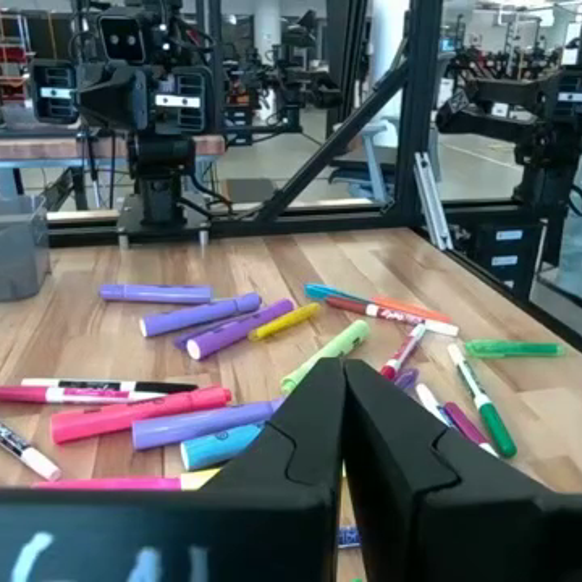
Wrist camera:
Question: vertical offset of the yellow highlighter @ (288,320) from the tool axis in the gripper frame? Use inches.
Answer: down by 5.4

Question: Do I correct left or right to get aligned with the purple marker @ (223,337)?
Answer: left

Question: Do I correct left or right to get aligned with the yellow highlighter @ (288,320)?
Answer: left

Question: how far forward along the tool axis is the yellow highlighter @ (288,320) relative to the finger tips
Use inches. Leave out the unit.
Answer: 14.3

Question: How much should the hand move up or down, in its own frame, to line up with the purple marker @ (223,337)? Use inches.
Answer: down by 5.3

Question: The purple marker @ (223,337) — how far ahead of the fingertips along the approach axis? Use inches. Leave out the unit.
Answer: 12.7

